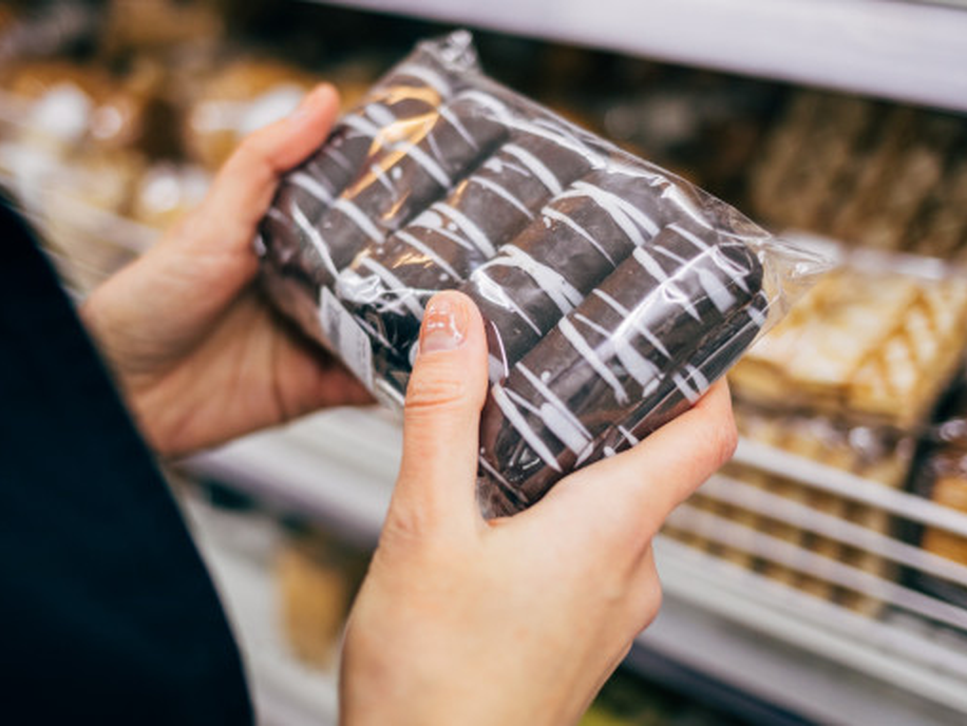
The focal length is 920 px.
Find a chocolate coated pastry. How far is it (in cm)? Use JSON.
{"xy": [616, 356], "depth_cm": 23.9}
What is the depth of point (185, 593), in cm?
23.3
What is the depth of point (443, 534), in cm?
22.2
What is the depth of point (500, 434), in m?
0.24
